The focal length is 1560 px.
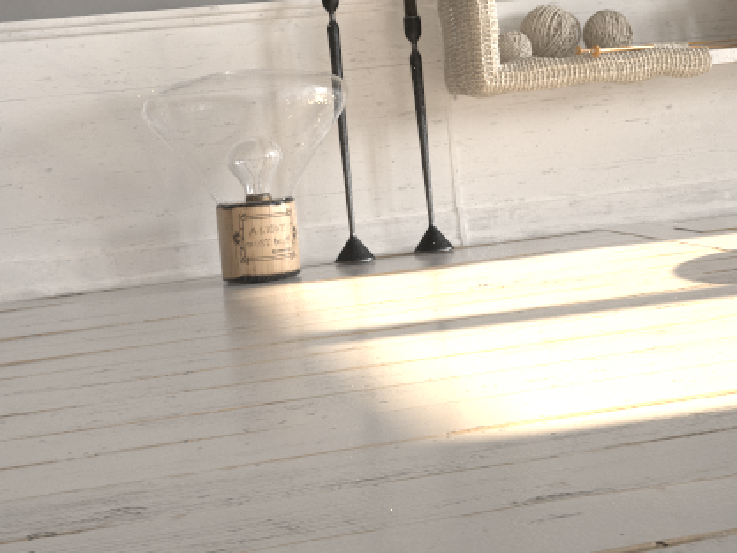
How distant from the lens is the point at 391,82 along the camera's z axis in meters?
3.58

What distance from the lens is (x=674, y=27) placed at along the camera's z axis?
3.70 m

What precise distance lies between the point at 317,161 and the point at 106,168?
469 millimetres

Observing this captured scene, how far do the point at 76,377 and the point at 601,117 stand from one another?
5.93ft

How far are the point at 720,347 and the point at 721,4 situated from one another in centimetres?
198

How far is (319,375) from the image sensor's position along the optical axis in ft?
6.71

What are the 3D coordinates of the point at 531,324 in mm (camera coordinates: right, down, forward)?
(237, 68, 2298)

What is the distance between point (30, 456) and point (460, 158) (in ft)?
6.69

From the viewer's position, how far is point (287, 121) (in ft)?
10.2

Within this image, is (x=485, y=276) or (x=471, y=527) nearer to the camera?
(x=471, y=527)

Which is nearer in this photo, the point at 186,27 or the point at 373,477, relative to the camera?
the point at 373,477

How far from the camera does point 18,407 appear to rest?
6.69 ft

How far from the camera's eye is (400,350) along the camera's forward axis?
7.14 feet

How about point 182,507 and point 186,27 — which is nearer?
point 182,507

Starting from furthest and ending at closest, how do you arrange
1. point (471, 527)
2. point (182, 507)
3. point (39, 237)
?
point (39, 237) > point (182, 507) > point (471, 527)

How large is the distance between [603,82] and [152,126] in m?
0.97

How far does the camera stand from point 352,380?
78.0 inches

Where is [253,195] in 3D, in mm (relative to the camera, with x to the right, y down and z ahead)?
(-233, -166, 3196)

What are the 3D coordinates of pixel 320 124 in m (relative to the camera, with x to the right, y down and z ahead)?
(-0.10, -0.31, 3.17)

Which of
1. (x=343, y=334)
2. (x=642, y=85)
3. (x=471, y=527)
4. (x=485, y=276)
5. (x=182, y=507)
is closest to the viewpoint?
(x=471, y=527)

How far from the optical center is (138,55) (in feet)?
11.3

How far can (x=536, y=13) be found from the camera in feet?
11.6

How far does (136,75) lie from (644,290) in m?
1.42
